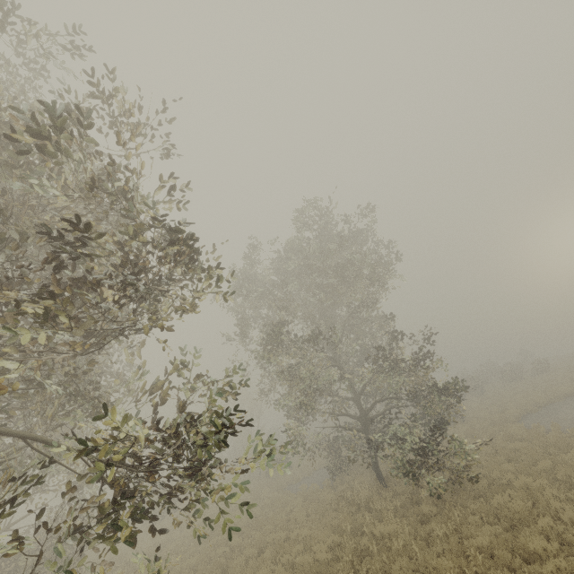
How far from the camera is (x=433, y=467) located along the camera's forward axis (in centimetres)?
1050

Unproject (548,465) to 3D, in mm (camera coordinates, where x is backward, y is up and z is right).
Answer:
(-11305, -7048, 10298)

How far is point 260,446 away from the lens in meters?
5.07

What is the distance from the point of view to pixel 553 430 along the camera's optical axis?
15328 millimetres

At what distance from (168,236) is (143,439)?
3.24 meters

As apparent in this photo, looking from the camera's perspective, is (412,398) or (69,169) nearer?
(69,169)

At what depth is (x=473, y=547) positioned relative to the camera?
7.58 m

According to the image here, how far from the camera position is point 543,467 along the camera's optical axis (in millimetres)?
11250

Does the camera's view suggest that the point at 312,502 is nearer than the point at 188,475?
No

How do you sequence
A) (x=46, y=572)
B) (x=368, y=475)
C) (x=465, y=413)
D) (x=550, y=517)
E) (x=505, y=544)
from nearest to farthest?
(x=505, y=544) < (x=550, y=517) < (x=46, y=572) < (x=368, y=475) < (x=465, y=413)

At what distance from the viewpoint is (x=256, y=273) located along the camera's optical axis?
57.2 feet

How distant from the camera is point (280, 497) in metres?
18.0

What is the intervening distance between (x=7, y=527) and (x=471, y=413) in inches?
1205

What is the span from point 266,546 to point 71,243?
15.4 metres

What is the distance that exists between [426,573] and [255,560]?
735 cm

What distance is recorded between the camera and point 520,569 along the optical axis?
711 centimetres

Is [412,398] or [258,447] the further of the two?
[412,398]

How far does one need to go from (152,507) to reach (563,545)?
1057 cm

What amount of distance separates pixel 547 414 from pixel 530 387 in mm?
9802

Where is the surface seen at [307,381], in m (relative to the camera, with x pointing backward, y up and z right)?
(-12.55, -4.14, 0.88)

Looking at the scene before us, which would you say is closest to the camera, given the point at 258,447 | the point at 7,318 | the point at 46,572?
the point at 7,318

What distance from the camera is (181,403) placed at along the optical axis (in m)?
5.88
